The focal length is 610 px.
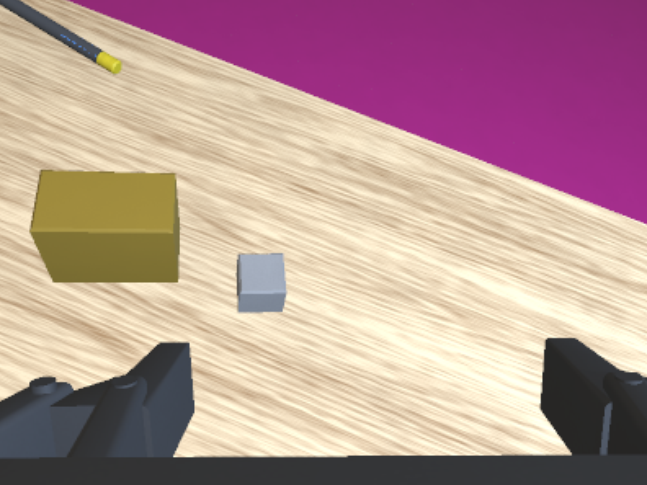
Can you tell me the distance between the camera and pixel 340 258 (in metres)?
0.311

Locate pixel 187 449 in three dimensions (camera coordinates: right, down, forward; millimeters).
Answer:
(-57, 86, 249)

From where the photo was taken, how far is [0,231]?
290 millimetres

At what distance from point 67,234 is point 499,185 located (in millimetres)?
234

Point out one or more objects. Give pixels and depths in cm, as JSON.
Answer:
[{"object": "cube", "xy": [260, 283], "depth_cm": 27.3}, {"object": "block", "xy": [107, 226], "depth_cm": 24.9}, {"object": "pen", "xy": [41, 22], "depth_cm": 35.9}]

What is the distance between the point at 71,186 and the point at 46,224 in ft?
0.067

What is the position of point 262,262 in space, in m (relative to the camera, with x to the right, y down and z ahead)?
(-0.028, 0.009, 0.279)

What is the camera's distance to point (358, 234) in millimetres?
321

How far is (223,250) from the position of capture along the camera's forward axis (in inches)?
11.94

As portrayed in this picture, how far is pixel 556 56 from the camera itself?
143.1cm

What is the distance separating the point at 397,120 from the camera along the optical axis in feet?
4.069

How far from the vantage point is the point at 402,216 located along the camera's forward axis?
13.09 inches

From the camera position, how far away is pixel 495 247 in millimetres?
331
